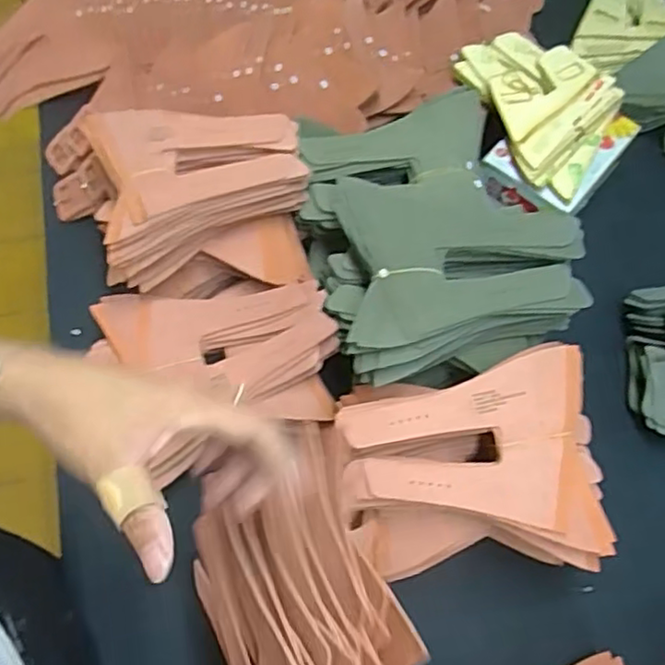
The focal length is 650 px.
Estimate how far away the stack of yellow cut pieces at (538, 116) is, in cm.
71.8
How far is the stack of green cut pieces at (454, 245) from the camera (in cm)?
62.1
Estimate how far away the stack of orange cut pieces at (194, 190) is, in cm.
63.0
